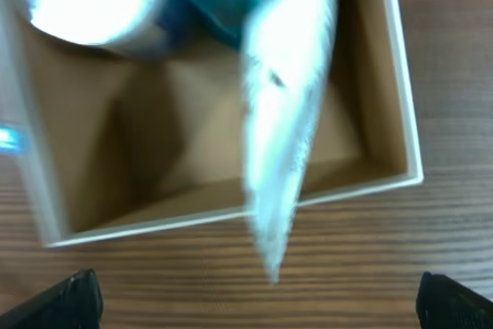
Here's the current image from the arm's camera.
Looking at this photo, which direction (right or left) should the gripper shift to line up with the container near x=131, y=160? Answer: left
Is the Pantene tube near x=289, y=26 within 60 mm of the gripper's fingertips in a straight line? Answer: No.
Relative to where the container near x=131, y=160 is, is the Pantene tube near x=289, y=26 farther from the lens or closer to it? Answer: closer
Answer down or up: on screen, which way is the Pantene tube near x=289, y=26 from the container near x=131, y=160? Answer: up
